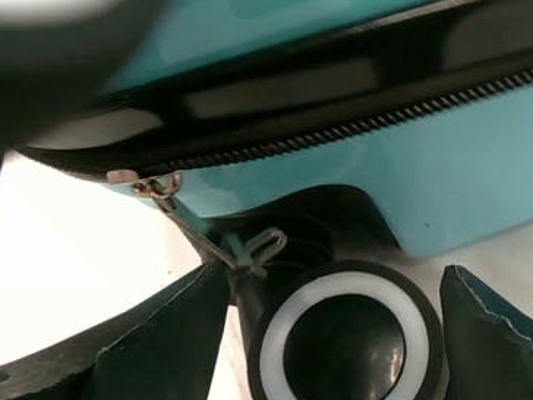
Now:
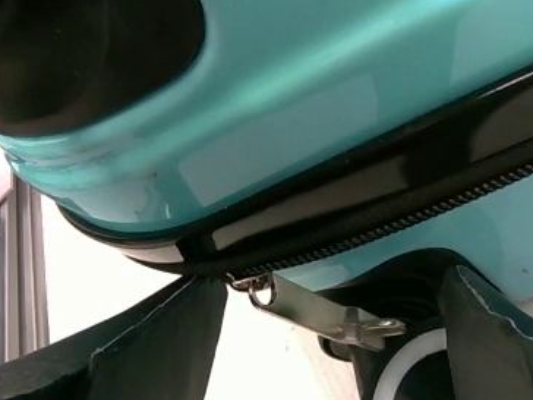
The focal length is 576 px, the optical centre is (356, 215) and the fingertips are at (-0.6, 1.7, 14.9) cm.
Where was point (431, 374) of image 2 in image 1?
[324, 315]
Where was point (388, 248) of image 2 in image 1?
[301, 175]
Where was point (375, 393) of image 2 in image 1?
[267, 332]
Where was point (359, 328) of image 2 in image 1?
[255, 258]
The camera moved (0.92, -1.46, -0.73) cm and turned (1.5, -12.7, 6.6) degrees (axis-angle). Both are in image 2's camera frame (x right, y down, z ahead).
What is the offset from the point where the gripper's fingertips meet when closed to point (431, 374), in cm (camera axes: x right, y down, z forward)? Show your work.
In image 1: (324, 315)
Lens distortion: small
Without the rotation = (324, 315) rotated by (-1.5, 12.7, -6.6) degrees = (465, 328)
Disparity in y = 328 - 374 = -46 px
Pixels from centre = 328 - 215 = 113 px
Depth = (focal length * move down - pixels from centre * move ahead) / disparity = (576 * (-1.46) - 113 * (-0.73)) / (-46) = (-840.96 - (-82.49)) / (-46) = -758.47 / (-46) = 16.5 cm
Right of the camera = (x - centre x) * depth / focal length = (431 - 356) * 16.5 / 576 = 2.1 cm
Down from the camera = (y - centre y) * depth / focal length = (374 - 215) * 16.5 / 576 = 4.6 cm
Offset = (right, down, depth) - fingertips = (2.1, 4.6, 16.5) - (-0.6, 1.7, 14.9) = (2.7, 2.9, 1.6) cm
If I closed now, would that point be between the fingertips? no
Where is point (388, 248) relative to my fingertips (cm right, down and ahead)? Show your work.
In image 1: (301, 175)
Lens distortion: small
Without the rotation = (301, 175) rotated by (-1.5, 12.7, -6.6) degrees = (426, 189)
Disparity in y = 189 - 248 = -59 px
Pixels from centre = 189 - 215 = -26 px
Depth = (focal length * move down - pixels from centre * move ahead) / disparity = (576 * (-1.46) - (-26) * (-0.73)) / (-59) = (-840.96 - 18.98) / (-59) = -859.94 / (-59) = 14.6 cm
Right of the camera = (x - centre x) * depth / focal length = (388 - 356) * 14.6 / 576 = 0.8 cm
Down from the camera = (y - centre y) * depth / focal length = (248 - 215) * 14.6 / 576 = 0.8 cm
Offset = (right, down, depth) - fingertips = (0.8, 0.8, 14.6) - (-0.6, 1.7, 14.9) = (1.4, -0.9, -0.3) cm
If I closed now, would that point be between the fingertips? yes
